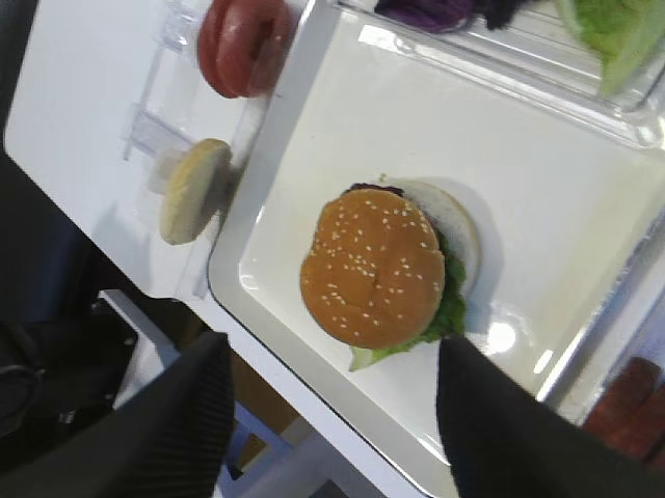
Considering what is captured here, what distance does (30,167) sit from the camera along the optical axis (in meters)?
0.657

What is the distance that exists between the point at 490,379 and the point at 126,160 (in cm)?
50.6

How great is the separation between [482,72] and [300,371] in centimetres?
22.5

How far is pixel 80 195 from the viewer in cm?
58.0

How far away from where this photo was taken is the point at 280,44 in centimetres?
37.1

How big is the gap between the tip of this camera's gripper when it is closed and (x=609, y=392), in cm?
14.7

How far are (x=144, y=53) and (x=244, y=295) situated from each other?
277mm

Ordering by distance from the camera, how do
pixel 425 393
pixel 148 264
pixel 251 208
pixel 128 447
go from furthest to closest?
pixel 148 264 → pixel 251 208 → pixel 425 393 → pixel 128 447

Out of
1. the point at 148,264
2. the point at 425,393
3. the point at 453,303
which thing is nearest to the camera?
the point at 425,393

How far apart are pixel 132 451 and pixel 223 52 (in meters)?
0.333

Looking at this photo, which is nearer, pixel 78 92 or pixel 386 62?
pixel 386 62

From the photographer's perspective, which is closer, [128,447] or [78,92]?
[128,447]

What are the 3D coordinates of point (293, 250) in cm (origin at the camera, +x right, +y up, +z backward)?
(-3.2, -1.3, -38.4)

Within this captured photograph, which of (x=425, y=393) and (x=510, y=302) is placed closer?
(x=425, y=393)

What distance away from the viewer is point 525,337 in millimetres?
281

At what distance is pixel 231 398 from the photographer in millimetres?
92

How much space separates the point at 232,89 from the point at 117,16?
10.08 inches

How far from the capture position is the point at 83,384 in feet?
1.706

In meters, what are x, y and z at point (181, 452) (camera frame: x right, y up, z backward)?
(-0.021, -0.031, -0.071)

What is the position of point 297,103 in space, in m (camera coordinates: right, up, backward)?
(-0.028, 0.097, -0.378)

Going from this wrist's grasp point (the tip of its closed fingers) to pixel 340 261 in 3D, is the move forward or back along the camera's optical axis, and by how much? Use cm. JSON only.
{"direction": "forward", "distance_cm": 15.2}

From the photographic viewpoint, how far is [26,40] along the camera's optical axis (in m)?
0.689

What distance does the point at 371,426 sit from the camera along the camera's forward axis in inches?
12.63

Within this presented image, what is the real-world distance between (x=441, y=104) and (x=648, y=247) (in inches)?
5.51

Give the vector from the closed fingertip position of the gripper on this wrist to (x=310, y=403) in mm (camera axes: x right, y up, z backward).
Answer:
(-18, -91, -251)

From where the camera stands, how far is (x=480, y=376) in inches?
3.71

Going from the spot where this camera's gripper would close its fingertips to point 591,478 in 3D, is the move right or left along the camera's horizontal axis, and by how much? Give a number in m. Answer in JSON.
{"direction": "right", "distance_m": 0.032}
